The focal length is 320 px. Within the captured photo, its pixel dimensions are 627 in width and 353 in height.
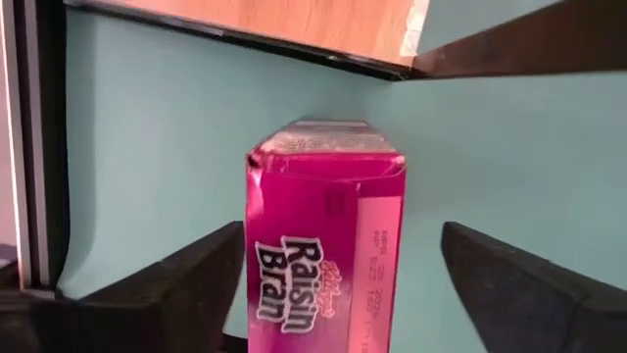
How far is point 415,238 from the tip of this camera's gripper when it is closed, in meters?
0.106

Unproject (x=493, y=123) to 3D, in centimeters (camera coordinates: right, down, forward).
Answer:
(10.1, -3.2, 18.0)

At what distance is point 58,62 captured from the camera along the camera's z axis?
0.190m

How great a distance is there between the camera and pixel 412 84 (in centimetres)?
17.8

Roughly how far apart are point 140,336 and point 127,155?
186 mm

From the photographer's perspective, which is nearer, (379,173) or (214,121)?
(379,173)

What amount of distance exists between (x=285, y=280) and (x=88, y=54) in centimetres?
20.1

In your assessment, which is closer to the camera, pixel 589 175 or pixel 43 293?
pixel 589 175

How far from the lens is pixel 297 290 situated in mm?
80

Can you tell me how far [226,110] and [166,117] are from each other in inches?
1.58

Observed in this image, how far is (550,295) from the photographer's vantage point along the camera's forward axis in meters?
0.064

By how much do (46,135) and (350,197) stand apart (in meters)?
0.216

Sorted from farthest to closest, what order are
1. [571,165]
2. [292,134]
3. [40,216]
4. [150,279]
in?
[40,216], [571,165], [292,134], [150,279]

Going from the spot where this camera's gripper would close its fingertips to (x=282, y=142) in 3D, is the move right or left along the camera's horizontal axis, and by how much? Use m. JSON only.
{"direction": "left", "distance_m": 0.020}

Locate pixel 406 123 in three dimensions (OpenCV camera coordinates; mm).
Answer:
(52, -33, 184)

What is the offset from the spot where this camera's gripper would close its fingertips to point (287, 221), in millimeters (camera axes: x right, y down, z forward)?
(-17, -9, -33)

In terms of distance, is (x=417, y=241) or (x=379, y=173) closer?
(x=379, y=173)

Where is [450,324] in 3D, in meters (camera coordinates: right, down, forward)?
(0.090, 0.097, 0.212)

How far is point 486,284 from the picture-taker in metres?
0.083

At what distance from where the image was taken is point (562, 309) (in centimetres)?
6.1

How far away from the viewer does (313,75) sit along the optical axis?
0.184 metres

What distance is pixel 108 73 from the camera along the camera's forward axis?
19.5 centimetres

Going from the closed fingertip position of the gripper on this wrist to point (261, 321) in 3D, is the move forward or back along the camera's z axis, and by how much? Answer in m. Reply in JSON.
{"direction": "back", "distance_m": 0.027}

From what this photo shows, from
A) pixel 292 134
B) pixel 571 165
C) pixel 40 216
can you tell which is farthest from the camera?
pixel 40 216

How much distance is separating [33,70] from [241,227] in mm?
181

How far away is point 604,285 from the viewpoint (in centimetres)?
6.4

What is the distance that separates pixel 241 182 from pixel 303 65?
8.2cm
